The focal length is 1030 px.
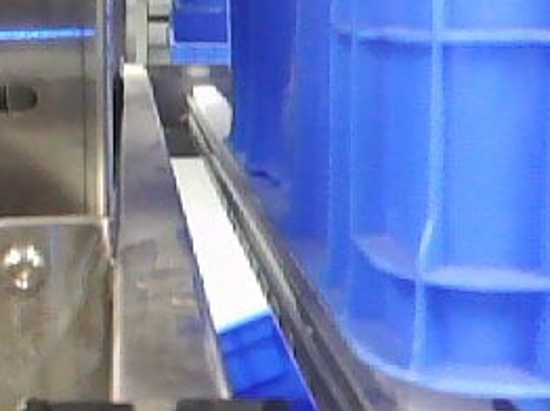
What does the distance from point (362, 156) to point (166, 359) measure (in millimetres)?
89

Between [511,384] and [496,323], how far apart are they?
0.047 feet

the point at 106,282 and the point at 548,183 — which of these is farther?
the point at 106,282

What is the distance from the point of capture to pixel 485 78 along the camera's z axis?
24.4 cm

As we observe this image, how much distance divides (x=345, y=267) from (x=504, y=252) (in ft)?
0.202

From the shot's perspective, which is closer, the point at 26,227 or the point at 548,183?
the point at 548,183

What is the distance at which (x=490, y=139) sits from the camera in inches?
9.76

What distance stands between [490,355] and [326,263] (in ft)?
0.277

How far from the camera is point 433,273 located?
0.830 ft

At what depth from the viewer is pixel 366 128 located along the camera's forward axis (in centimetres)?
28.0

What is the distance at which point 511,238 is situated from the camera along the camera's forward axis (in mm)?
254

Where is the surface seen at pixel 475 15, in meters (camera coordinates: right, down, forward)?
(0.044, -0.043, 0.241)

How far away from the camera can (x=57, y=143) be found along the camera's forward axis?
0.280 m

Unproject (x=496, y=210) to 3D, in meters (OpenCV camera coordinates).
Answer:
(0.051, 0.001, 0.252)

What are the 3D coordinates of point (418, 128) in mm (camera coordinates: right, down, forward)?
(34, -18, 251)

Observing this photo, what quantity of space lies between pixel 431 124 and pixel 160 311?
76mm

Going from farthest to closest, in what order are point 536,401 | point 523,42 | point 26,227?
point 26,227 > point 536,401 > point 523,42

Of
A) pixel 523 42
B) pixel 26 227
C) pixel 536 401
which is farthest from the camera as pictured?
pixel 26 227

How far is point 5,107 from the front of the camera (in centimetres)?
27.6

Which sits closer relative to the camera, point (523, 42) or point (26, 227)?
point (523, 42)

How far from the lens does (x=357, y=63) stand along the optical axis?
0.276 meters

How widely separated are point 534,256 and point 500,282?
0.038ft

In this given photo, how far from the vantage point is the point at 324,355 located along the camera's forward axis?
1.120 feet
